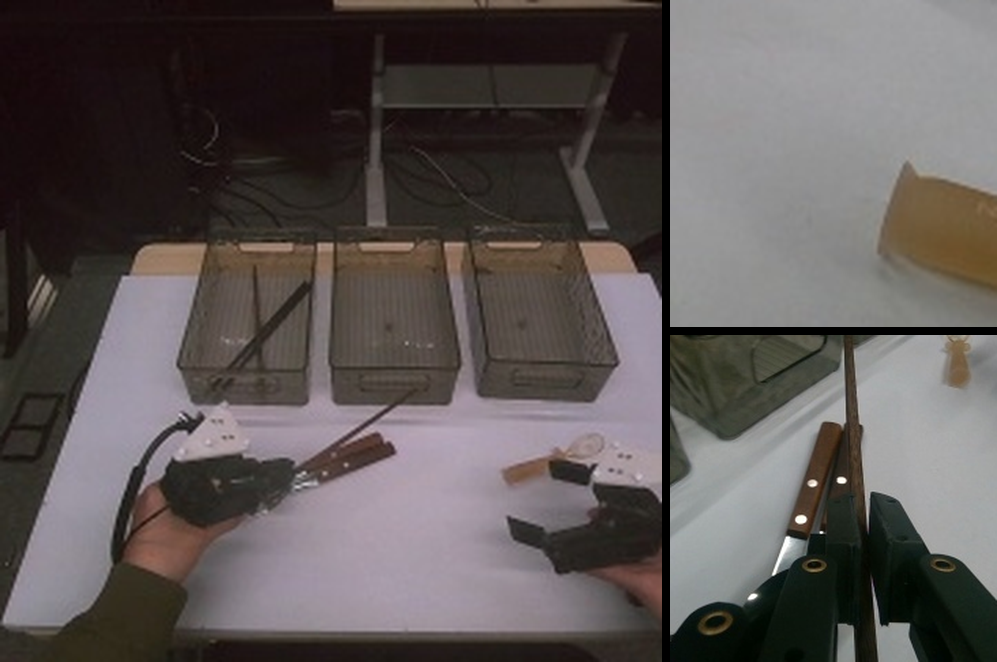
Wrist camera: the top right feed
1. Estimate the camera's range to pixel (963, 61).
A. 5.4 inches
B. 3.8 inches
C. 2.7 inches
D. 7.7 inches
D
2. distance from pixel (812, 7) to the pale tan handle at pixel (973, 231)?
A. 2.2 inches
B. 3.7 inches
B
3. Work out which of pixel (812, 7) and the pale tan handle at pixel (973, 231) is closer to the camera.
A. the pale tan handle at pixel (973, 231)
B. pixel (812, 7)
A
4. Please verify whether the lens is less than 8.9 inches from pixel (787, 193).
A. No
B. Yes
B
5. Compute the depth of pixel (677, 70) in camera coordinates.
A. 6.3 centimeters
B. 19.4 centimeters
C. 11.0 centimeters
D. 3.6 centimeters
B
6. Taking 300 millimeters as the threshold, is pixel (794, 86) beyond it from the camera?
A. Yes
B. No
B
